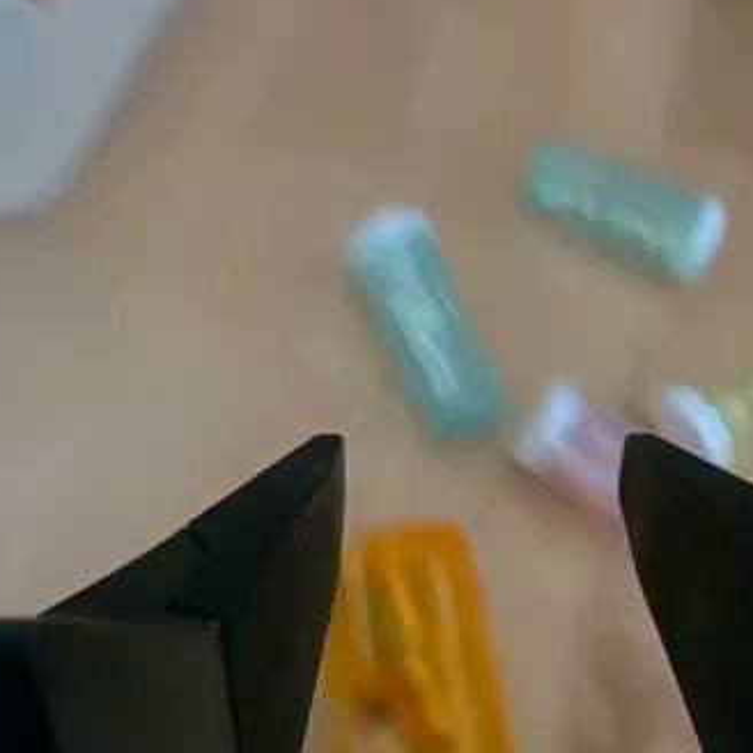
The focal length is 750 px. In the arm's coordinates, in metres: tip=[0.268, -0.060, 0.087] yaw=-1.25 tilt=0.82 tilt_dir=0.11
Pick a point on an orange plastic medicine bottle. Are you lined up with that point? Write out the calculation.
Orange plastic medicine bottle: at (409, 639)
Where the gripper would land, going straight down: (384, 562)
Error right in the image ≈ 0.006 m
Error up in the image ≈ -0.017 m
Image right, in the arm's axes = (cos(yaw), sin(yaw)) = (cos(-1.25), sin(-1.25)) = (0.315, -0.949)
Image up, in the arm's axes = (-sin(yaw), cos(yaw)) = (0.949, 0.315)
Move = error right · image right + error up · image up = 0.006 · (0.315, -0.949) + (-0.017) · (0.949, 0.315) = (-0.014, -0.011) m
Target = tip + move = (0.268, -0.060) + (-0.014, -0.011) = (0.254, -0.071) m
Distance to move = √((-0.014)² + (-0.011)²) = 0.018 m
Lined up (within 0.02 m)? 0.018 < 0.02, so yes
